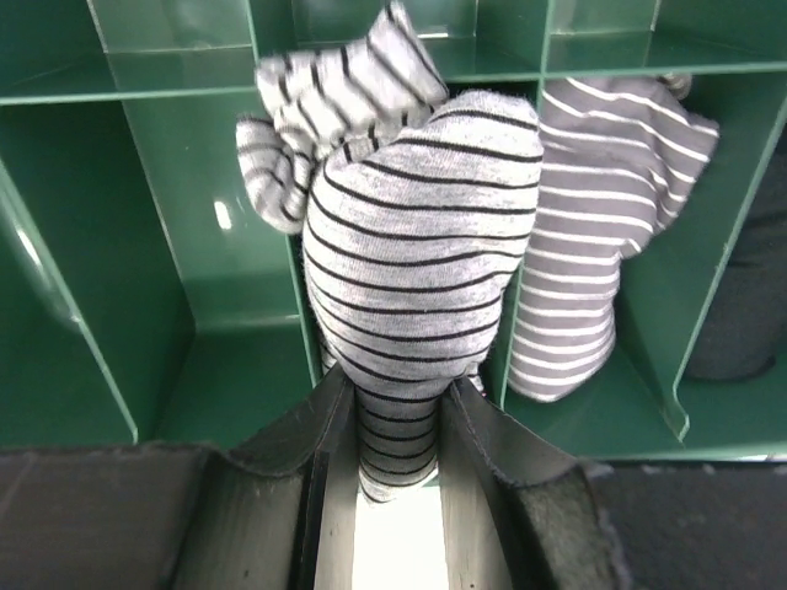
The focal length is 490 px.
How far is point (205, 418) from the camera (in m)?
0.177
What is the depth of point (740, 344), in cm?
16.8
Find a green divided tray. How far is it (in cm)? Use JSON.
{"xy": [156, 320], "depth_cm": 17.4}
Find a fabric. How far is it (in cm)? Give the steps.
Location: (413, 214)
Edges: (307, 284), (537, 194)
Size in pixels = √((537 - 307)² + (284 - 194)²) = 247 px
Physical size ≈ 5.4 cm
Depth = focal length · physical size / size in pixels = 490 · 5.4 / 247 = 10.7 cm
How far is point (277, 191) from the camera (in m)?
0.106
